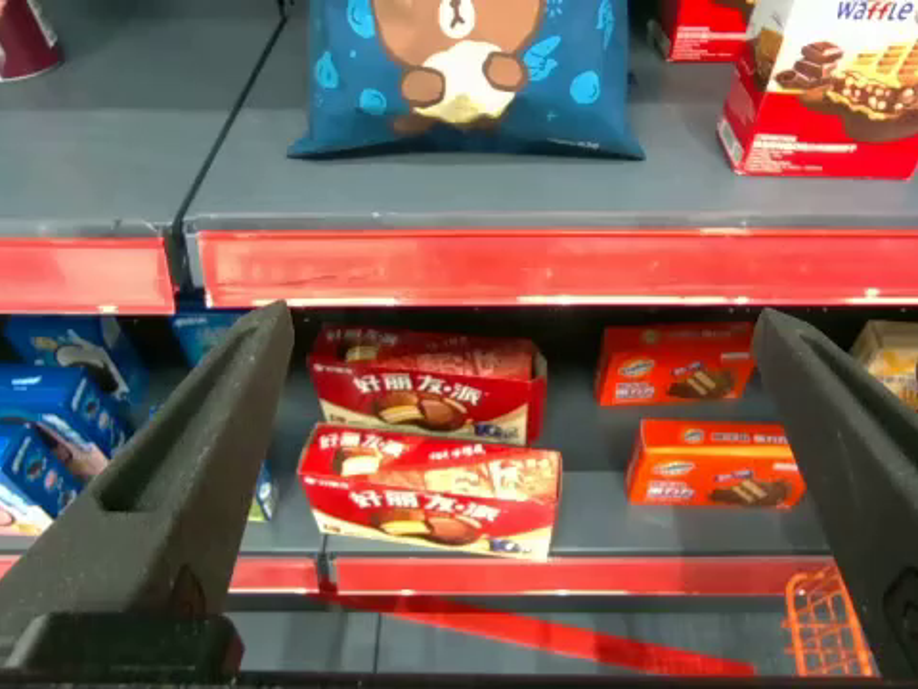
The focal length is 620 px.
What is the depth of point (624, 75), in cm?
33.7
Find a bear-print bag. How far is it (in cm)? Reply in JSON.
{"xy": [444, 75], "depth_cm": 31.9}
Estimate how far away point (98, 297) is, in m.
0.35
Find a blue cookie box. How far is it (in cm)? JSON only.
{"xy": [50, 395], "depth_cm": 62.1}
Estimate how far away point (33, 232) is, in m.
0.32
